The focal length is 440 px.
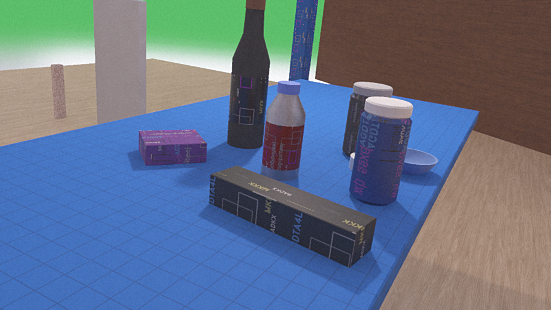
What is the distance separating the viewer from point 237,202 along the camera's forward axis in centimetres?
47.9

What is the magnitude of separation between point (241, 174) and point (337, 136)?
1.207ft

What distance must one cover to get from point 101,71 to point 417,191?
1930mm

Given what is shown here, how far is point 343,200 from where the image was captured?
1.818 feet

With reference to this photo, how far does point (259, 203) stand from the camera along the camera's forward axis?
0.46 m

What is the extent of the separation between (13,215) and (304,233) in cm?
29.1

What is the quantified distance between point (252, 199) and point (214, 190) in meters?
0.06

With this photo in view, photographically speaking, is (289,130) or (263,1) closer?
(289,130)

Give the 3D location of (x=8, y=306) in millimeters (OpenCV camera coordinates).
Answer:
(-193, 110, 318)

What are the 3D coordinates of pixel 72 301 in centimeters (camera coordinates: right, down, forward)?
(-15.2, 11.0, 33.0)

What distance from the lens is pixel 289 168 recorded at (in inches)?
23.28

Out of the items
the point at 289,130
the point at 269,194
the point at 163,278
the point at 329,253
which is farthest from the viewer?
the point at 289,130

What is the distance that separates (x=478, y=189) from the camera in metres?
2.69

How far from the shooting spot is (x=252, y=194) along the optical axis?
1.521ft

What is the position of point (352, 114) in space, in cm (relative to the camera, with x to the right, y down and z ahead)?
(12.2, -6.4, 69.5)

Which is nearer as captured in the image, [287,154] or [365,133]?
[365,133]

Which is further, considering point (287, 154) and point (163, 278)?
point (287, 154)

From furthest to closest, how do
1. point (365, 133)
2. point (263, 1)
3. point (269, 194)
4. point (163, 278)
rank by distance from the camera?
point (263, 1) > point (365, 133) > point (269, 194) > point (163, 278)

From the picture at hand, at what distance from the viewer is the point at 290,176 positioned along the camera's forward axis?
59.7 cm

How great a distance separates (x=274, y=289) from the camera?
36.8 cm

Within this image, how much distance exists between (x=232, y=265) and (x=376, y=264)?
0.448 feet

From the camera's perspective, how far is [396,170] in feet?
1.74

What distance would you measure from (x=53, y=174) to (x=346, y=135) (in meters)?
0.43
